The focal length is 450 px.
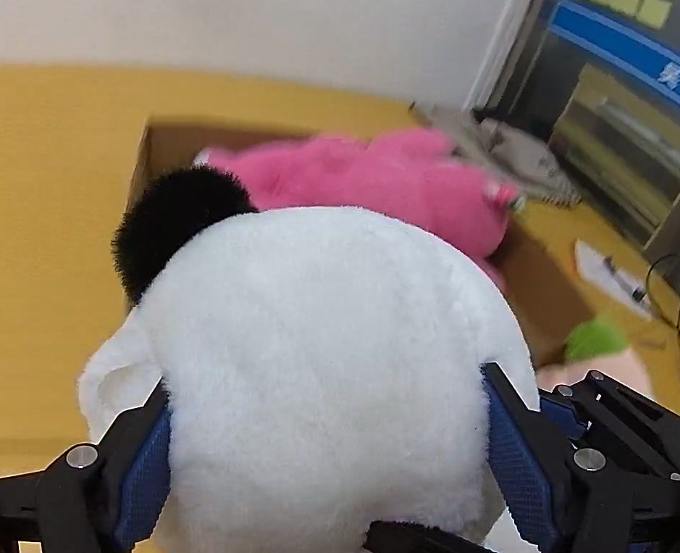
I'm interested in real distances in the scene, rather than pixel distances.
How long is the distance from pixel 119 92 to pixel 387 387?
76.0 cm

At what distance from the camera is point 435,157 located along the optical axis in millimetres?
524

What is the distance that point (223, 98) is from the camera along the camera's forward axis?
0.75 m

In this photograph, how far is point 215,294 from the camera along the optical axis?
0.10m

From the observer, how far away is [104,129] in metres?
0.55

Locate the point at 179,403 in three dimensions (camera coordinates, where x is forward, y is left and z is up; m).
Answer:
(0.094, 0.036, -0.029)

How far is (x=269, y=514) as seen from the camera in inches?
3.40

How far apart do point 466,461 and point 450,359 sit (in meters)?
0.03

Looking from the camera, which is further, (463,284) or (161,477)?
(463,284)

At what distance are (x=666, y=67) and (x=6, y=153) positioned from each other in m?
1.26

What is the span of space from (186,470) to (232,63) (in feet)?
3.04

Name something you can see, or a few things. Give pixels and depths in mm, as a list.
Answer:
- big white plush panda (320, 387): 92 mm
- green-and-pink plush (595, 351): 339 mm

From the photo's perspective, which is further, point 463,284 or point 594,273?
point 594,273

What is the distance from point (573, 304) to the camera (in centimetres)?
45.2

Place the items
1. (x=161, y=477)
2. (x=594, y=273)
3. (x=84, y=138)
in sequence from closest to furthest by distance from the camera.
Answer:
(x=161, y=477), (x=84, y=138), (x=594, y=273)

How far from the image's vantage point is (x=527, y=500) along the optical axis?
74mm

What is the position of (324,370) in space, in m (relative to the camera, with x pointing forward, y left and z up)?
(0.093, 0.003, -0.020)

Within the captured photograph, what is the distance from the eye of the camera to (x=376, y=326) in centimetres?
9.8
